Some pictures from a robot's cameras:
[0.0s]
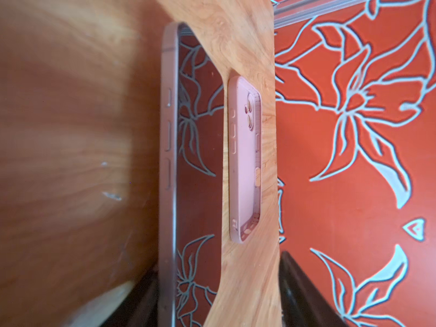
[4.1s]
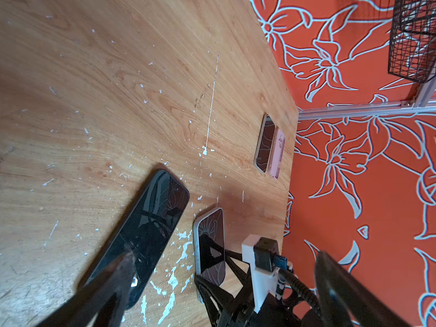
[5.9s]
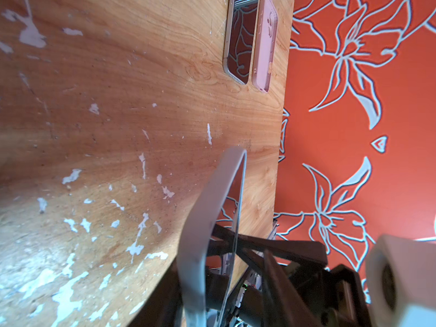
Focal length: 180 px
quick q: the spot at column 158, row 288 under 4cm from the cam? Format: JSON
{"value": false}
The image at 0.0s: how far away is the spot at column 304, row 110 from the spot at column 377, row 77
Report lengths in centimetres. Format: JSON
{"value_cm": 14.0}
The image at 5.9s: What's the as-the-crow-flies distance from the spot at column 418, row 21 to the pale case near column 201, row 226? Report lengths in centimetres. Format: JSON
{"value_cm": 69.9}
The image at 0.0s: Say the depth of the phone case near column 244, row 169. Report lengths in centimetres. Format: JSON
{"value_cm": 19.5}
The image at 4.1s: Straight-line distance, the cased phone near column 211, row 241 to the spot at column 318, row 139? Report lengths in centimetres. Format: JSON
{"value_cm": 69.9}
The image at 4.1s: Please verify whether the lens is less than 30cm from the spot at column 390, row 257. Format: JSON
{"value": false}
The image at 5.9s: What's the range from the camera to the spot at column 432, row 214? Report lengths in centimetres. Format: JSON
{"value_cm": 45.6}
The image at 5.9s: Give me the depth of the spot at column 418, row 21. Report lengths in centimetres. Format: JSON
{"value_cm": 42.5}
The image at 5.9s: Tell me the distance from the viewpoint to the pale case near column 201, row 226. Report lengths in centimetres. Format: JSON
{"value_cm": 6.7}
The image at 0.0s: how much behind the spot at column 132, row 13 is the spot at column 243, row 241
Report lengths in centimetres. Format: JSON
{"value_cm": 10.0}
